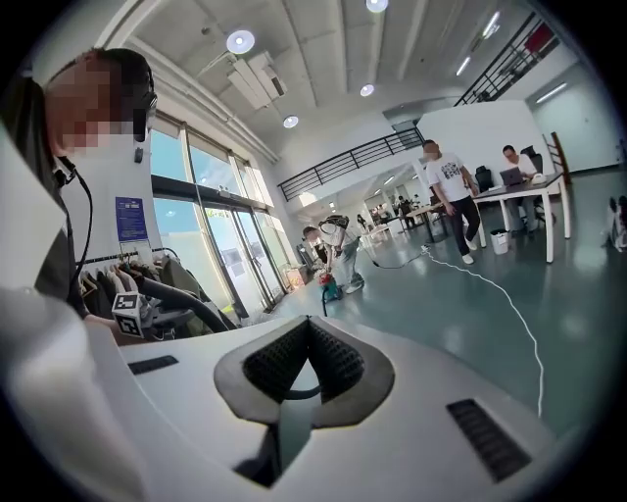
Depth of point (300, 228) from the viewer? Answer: 6.37 m
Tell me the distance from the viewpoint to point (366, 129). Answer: 4.94 m
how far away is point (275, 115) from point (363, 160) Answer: 3.84 m
